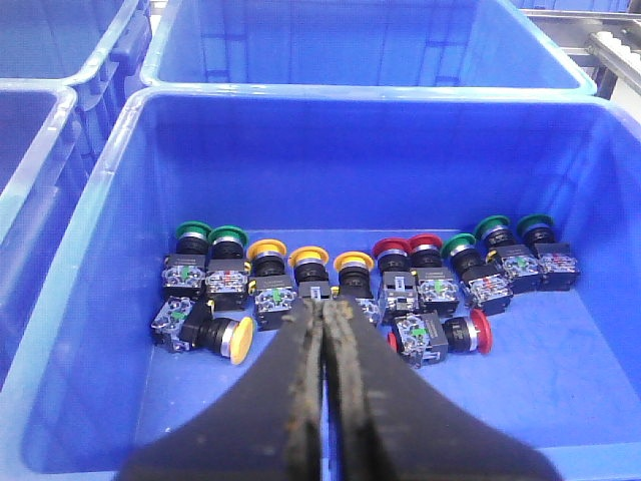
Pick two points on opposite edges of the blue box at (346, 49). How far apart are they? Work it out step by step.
Real size: about 42.7 cm
Edges: (149, 49), (559, 49)
Apparent size = 559 - 149 = 410 px
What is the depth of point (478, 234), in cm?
51.5
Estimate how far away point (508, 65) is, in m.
0.614
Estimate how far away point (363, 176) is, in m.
0.479
